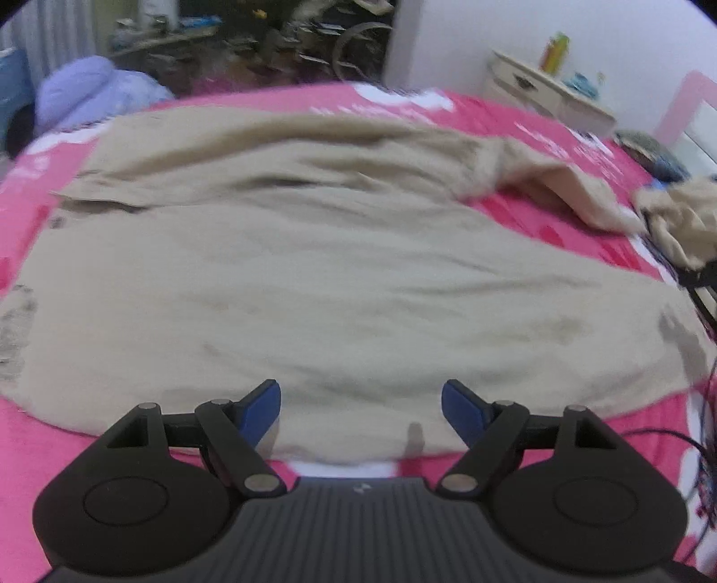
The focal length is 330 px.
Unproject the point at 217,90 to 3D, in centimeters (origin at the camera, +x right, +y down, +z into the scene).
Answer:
(-78.8, -114.6, 140.5)

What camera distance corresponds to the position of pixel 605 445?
0.215 feet

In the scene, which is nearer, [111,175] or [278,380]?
[278,380]

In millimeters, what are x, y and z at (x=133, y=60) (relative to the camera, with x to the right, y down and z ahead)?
(-1326, -1401, 1182)

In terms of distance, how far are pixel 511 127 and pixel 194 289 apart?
637 millimetres

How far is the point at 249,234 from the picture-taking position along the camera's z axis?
261mm

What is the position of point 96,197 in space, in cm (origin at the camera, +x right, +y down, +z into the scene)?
(-27.4, -10.8, 24.7)

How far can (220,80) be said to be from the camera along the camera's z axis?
1.386 meters

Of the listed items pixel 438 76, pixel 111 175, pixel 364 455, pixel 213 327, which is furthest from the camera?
pixel 438 76

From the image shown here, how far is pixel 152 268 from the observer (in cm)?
22.6

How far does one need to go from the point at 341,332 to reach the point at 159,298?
5.42 inches

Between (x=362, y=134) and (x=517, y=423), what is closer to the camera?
(x=517, y=423)

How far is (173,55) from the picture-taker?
151.0cm

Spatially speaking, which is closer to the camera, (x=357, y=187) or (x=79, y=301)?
(x=79, y=301)

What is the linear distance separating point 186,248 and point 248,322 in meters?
0.093

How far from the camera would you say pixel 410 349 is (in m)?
0.224

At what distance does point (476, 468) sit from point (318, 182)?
0.279 m

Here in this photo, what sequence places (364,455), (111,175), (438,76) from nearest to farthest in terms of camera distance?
(364,455), (111,175), (438,76)

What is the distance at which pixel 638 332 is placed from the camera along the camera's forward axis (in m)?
0.282

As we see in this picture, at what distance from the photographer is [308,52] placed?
1.553m

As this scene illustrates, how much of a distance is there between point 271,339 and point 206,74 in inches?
74.19

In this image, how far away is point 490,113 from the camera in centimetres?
56.6

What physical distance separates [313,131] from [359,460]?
33.0cm
